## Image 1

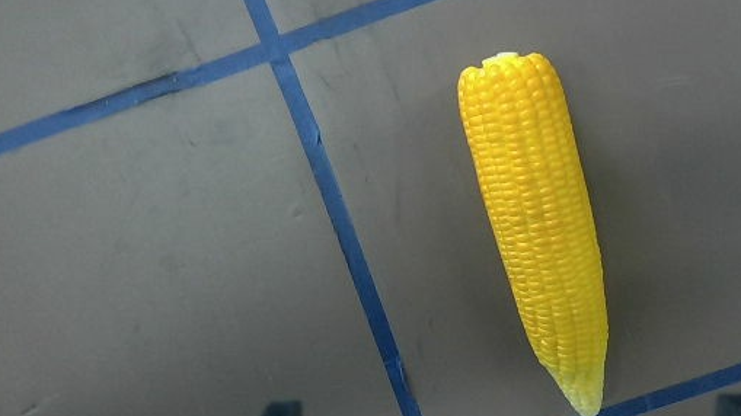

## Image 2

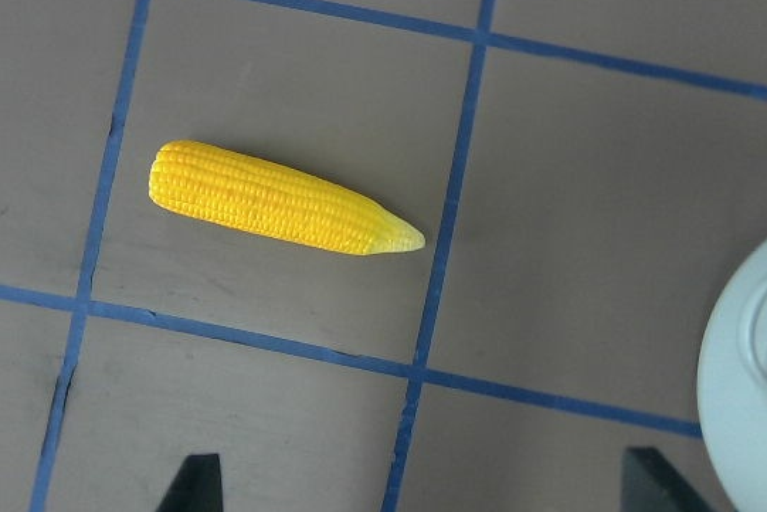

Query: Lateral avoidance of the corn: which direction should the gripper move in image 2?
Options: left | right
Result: right
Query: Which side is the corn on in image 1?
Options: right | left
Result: right
